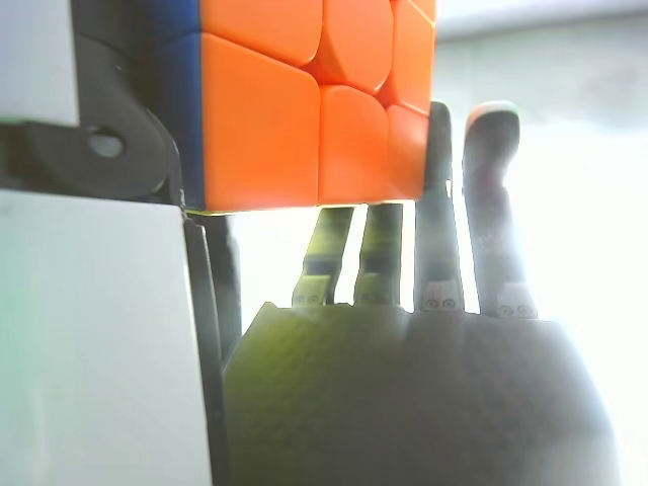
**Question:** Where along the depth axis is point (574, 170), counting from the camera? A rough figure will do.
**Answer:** 13 in

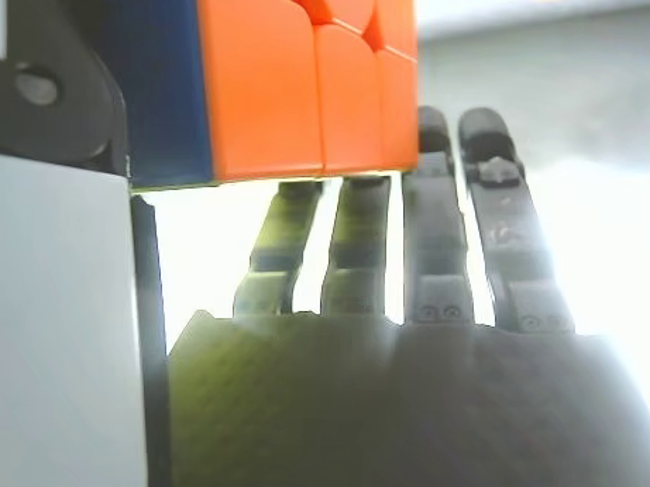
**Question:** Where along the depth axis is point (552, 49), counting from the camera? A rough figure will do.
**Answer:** 13 in

